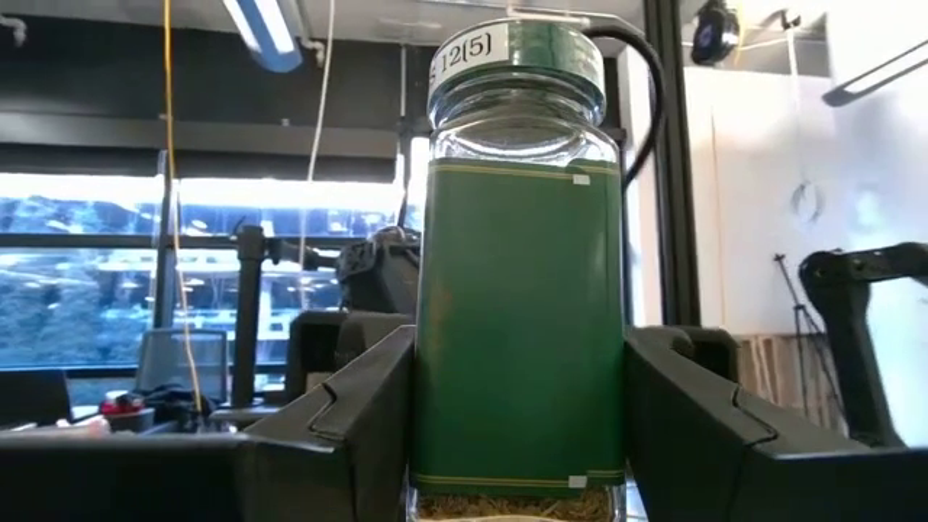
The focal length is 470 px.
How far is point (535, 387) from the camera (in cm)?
8.7
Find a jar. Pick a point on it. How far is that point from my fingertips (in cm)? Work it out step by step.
Where the fingertips would meet: pixel (511, 347), depth ≈ 11.0 cm
Jar: pixel (516, 411), depth ≈ 8.7 cm
Ahead = object depth - fingertip depth = 8.7 - 11.0 = -2.3 cm
Right of the fingertips ≈ -0.1 cm
Down from the fingertips ≈ 0.8 cm
Distance = √(ahead² + right² + down²) = √((-2.3)² + (-0.1)² + 0.8²) = 2.4 cm
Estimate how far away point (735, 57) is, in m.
3.242
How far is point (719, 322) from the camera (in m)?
3.200
